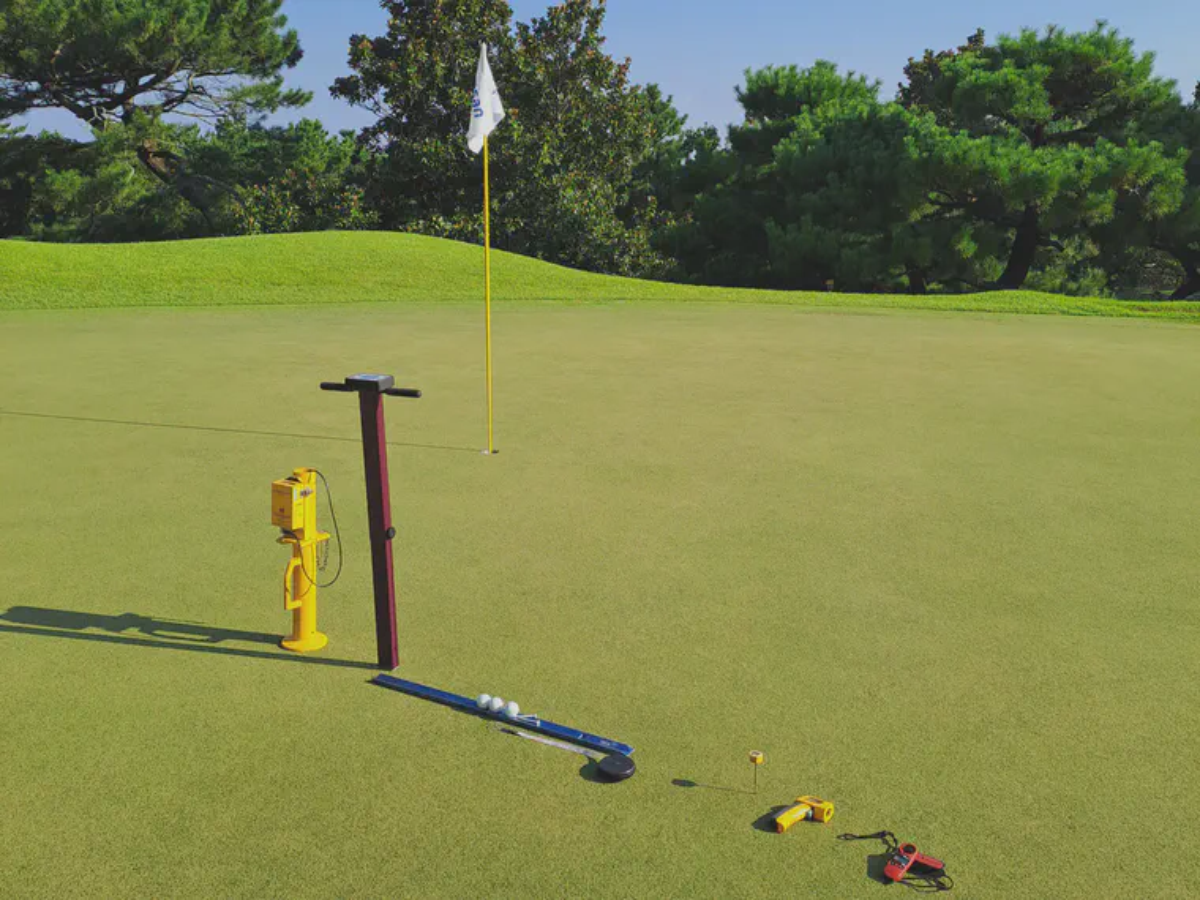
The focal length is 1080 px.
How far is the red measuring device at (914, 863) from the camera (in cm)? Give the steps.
Edge pixels: (882, 871), (944, 865)
True size ≈ 16.8 cm
Apparent size = √((944 - 882)² + (871 - 865)²) = 62 px
Depth = focal length × true size / apparent size = 1080 × 16.8 / 62 = 292.6 cm
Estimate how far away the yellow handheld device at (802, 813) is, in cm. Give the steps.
Edge pixels: (773, 819), (834, 806)
True size ≈ 18.2 cm
Apparent size = √((834 - 773)² + (819 - 806)²) = 62 px
Depth = focal length × true size / apparent size = 1080 × 18.2 / 62 = 317.0 cm
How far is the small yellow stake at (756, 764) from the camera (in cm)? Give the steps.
Edge pixels: (752, 750), (756, 793)
True size ≈ 13.4 cm
Apparent size = √((756 - 752)² + (793 - 750)²) = 43 px
Depth = focal length × true size / apparent size = 1080 × 13.4 / 43 = 336.6 cm
